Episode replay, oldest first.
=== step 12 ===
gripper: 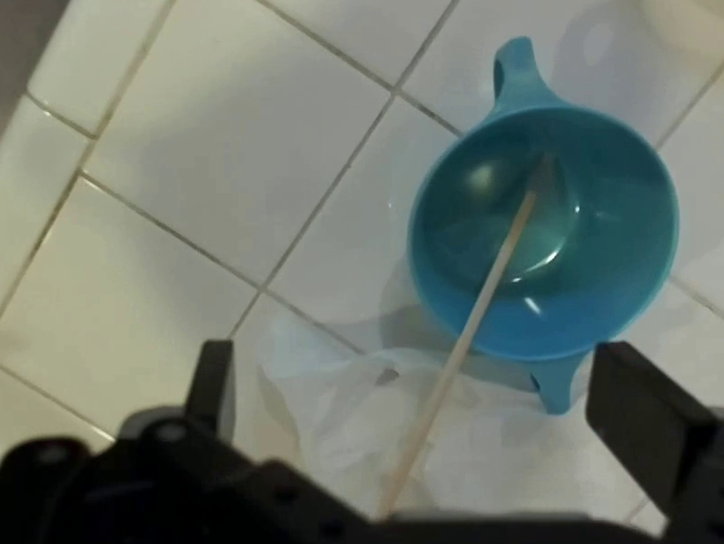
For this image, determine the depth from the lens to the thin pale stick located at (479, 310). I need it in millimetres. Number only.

269

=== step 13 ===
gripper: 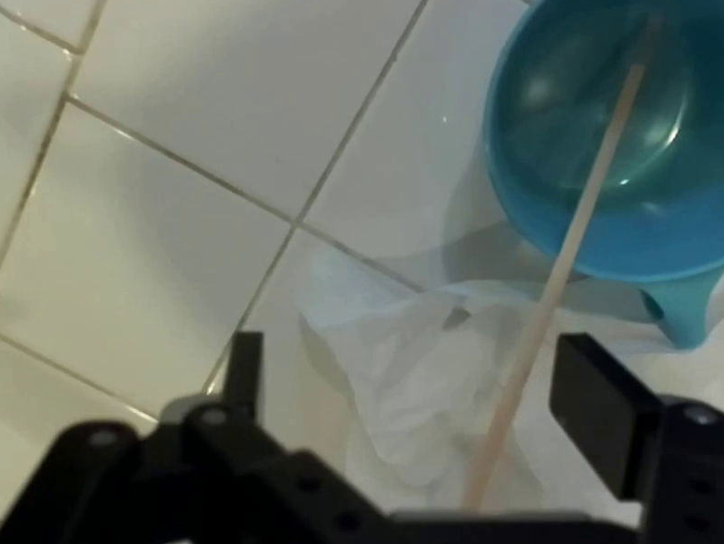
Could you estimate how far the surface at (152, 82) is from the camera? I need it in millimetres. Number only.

249

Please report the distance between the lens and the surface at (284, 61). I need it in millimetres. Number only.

248

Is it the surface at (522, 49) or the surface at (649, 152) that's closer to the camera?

surface at (522, 49)

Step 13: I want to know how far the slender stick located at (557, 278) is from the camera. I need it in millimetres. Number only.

201

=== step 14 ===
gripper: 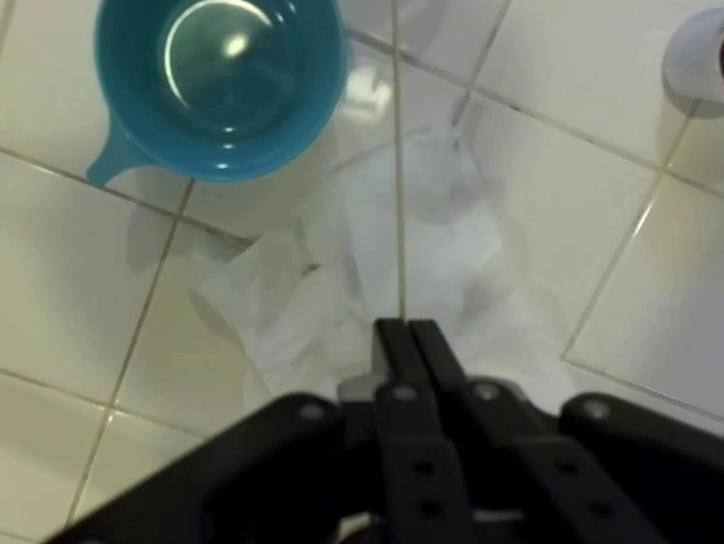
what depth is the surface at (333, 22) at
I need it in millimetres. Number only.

261

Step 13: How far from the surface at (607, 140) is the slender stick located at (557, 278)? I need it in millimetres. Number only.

58

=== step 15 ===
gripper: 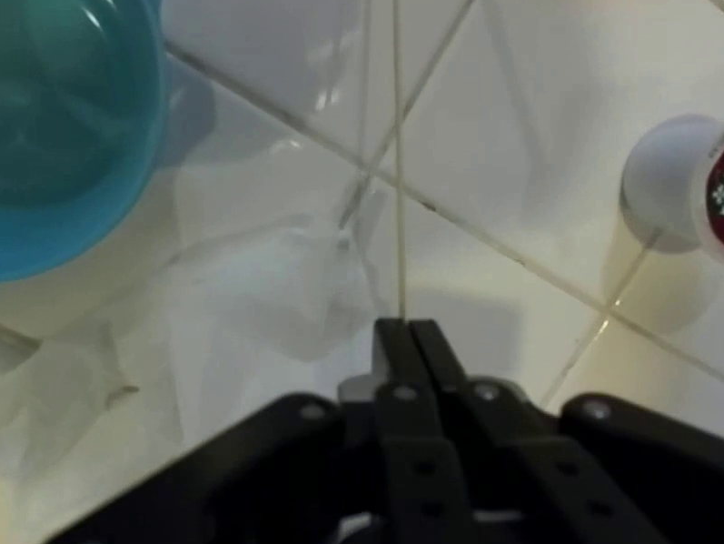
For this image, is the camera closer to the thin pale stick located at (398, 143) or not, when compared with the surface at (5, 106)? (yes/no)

no

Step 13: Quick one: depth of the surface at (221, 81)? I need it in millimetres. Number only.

250

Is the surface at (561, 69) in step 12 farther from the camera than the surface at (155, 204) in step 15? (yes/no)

yes

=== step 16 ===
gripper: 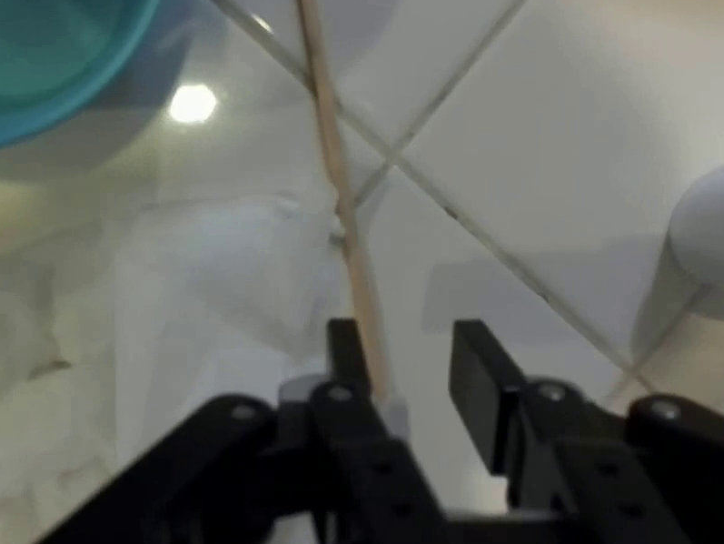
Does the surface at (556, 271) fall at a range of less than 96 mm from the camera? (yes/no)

no

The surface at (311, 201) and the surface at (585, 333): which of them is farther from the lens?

surface at (585, 333)

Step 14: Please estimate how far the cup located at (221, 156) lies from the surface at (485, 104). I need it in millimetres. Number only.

133

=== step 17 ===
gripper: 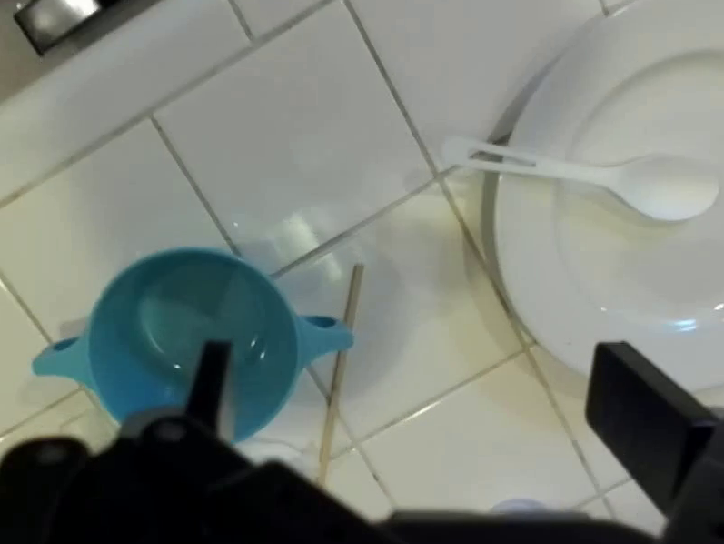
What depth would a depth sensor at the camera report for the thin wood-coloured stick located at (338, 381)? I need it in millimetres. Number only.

373

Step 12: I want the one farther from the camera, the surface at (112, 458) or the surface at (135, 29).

surface at (135, 29)

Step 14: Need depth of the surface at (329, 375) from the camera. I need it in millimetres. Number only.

335

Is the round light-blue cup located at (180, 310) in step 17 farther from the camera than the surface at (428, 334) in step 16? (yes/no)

yes

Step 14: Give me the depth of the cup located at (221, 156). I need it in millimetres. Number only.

291

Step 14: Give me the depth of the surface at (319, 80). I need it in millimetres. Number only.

285

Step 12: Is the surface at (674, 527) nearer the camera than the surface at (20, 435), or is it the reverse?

surface at (674, 527)

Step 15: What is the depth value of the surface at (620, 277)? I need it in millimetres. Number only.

269

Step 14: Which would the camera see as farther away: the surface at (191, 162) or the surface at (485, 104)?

surface at (485, 104)

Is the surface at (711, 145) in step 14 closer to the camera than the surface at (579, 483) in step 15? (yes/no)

no

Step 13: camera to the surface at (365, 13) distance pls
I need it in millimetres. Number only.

243

